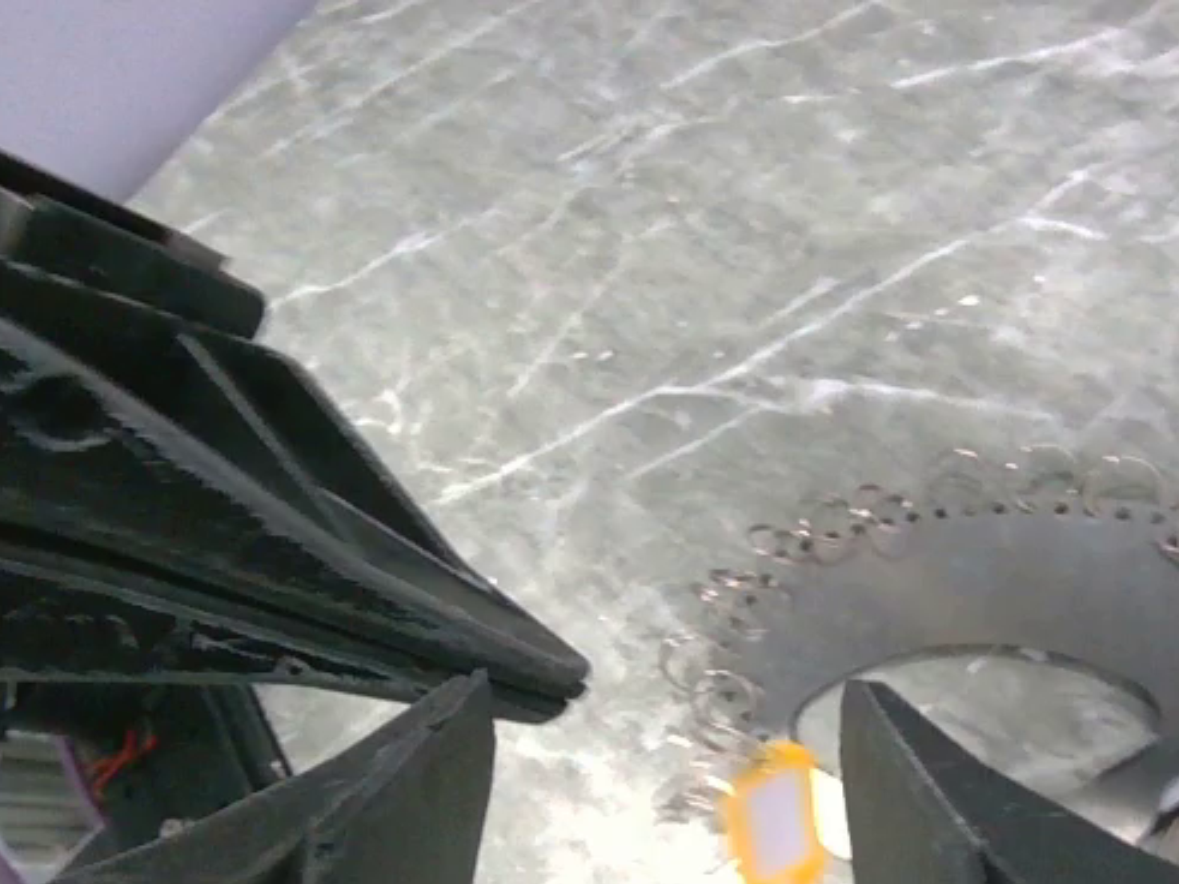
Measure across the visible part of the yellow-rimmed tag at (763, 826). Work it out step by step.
Real size: about 3.0 cm
Edges: (725, 832), (816, 820)
Size in the image = sqrt((816 - 725)^2 + (832 - 820)^2) = 92 px
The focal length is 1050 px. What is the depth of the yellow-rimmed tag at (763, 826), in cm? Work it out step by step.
Distance from the camera = focal length * real size / size in the image = 1050 * 3.0 / 92 = 34.2 cm
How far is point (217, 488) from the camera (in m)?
0.130
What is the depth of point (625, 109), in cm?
45.5
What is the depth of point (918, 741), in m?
0.111
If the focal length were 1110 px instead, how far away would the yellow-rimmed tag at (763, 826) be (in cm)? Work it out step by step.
Distance from the camera = focal length * real size / size in the image = 1110 * 3.0 / 92 = 36.2 cm
